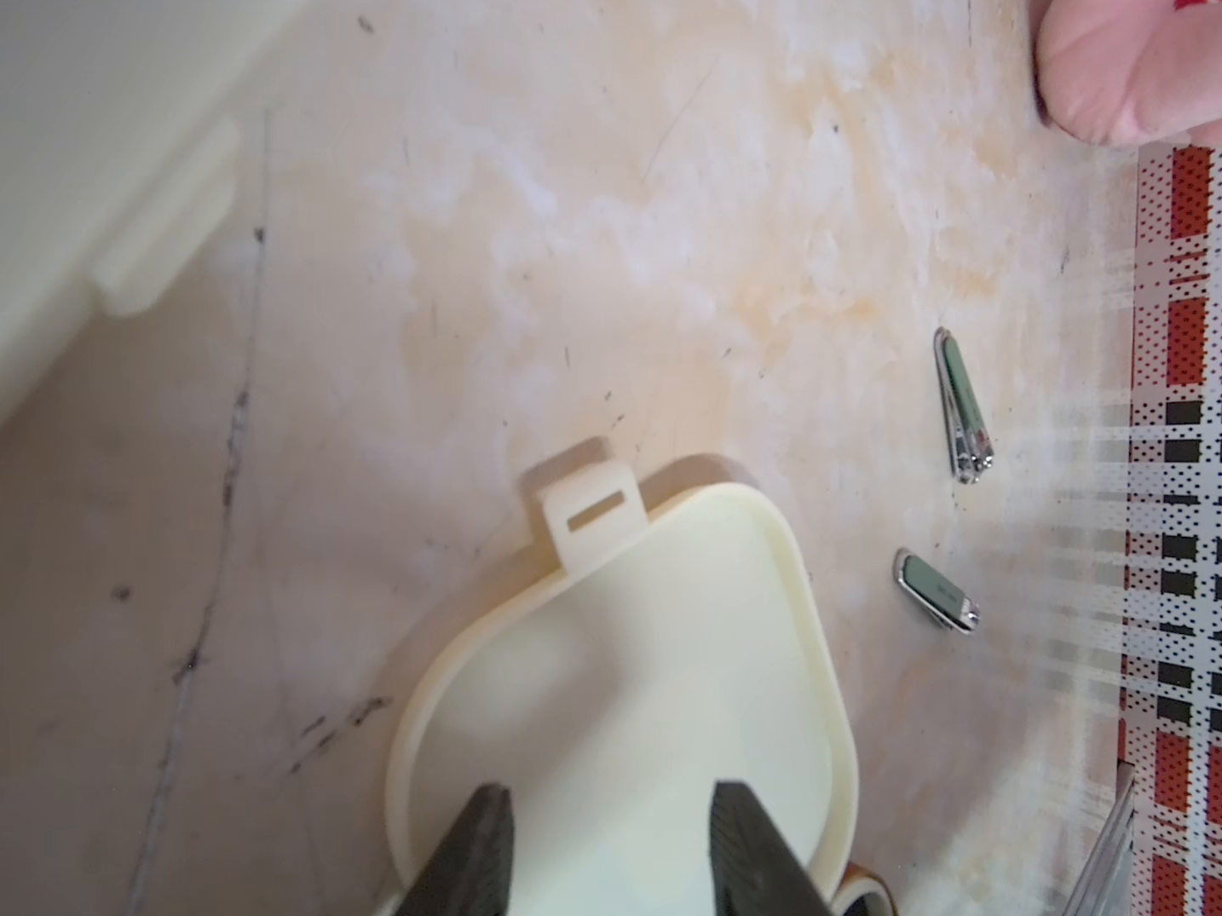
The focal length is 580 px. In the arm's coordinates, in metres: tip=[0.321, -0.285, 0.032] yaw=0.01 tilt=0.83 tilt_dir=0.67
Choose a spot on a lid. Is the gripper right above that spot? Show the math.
Lid: pixel (622, 676)
Spot straight below the gripper: (559, 784)
Offset right in the picture ≈ 0.014 m
Offset up in the picture ≈ 0.016 m
Picture right, in the arm's axes = (cos(yaw), sin(yaw)) = (cos(0.01), sin(0.01)) = (1.000, 0.010)
Picture up, in the arm's axes = (-sin(yaw), cos(yaw)) = (-0.010, 1.000)
Move = offset right · picture right + offset up · picture up = 0.014 · (1.000, 0.010) + 0.016 · (-0.010, 1.000) = (0.014, 0.016) m
Target = tip + move = (0.321, -0.285) + (0.014, 0.016) = (0.335, -0.269) m
Length of the move = √(0.014² + 0.016²) = 0.021 m
Lined up (within 0.02 m)? 0.021 ≥ 0.02, so no
